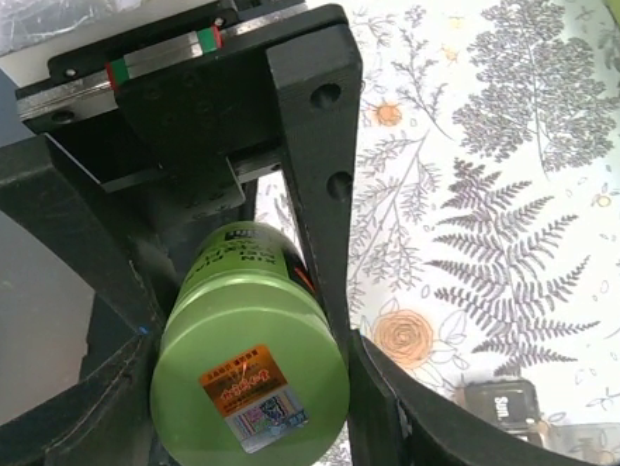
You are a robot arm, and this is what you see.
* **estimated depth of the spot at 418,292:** 38.5 cm
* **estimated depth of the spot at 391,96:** 44.6 cm
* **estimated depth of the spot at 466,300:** 37.6 cm
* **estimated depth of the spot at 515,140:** 41.1 cm
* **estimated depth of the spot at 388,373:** 11.6 cm
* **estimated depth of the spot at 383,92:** 44.9 cm
